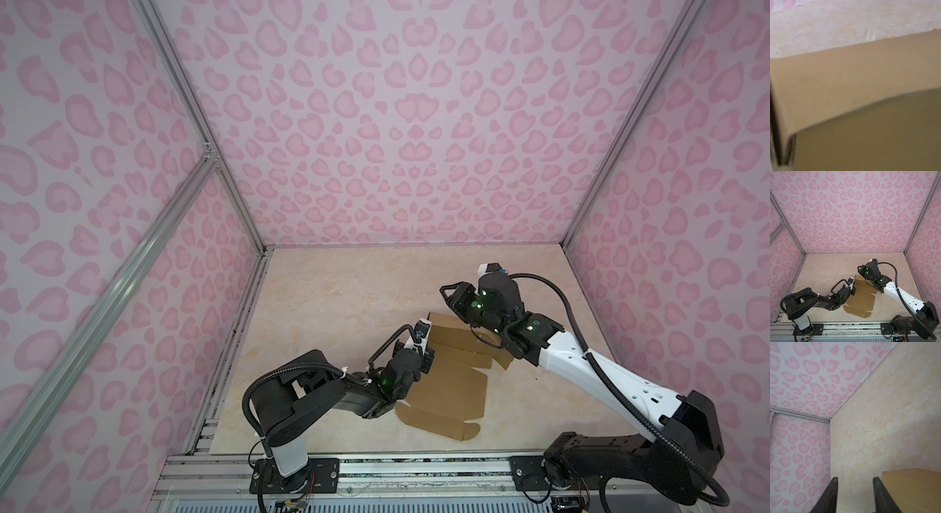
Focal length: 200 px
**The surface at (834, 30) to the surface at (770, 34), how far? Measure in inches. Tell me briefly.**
About 5.3 in.

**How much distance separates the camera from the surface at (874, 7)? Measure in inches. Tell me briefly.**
Approximately 21.6 in.

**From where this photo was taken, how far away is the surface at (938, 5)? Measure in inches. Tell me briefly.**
About 22.7 in from the camera.

